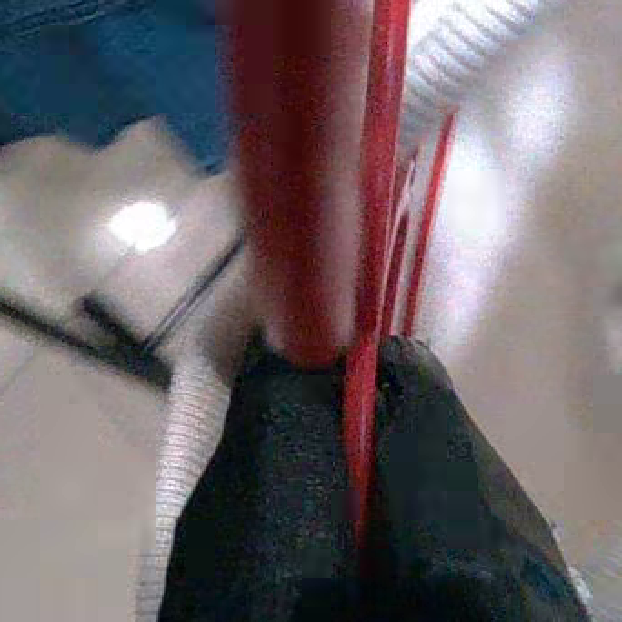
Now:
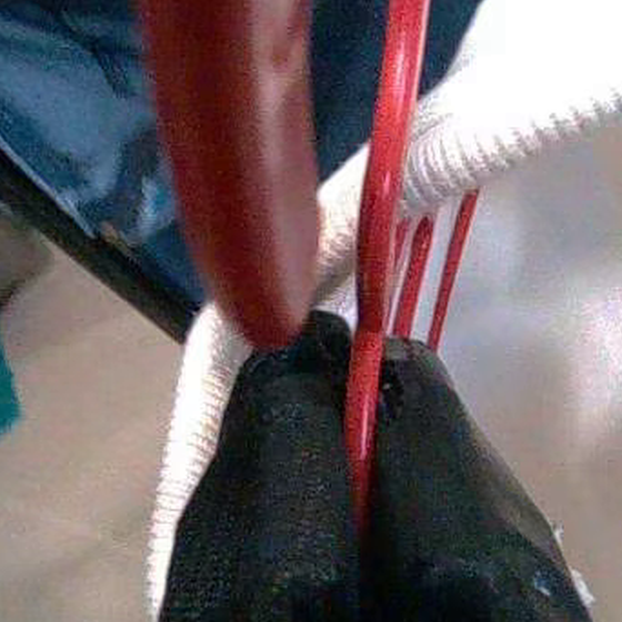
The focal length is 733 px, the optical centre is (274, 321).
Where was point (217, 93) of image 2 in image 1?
moved
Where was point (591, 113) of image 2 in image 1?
moved
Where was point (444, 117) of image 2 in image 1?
moved
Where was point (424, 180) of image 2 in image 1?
moved
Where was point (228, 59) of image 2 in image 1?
moved
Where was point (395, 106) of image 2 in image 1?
moved
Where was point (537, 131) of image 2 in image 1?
moved
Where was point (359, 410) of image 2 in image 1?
on the gripper
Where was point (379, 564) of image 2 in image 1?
on the gripper
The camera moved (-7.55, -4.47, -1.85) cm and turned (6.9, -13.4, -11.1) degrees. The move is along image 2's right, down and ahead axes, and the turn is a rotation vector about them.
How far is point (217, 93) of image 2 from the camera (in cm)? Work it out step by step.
Same point in image 1: it moved, so can't triangulate
Depth by eye ≈ 8.1 cm
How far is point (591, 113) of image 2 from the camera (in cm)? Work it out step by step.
Same point in image 1: it moved, so can't triangulate
Depth by eye ≈ 7.3 cm
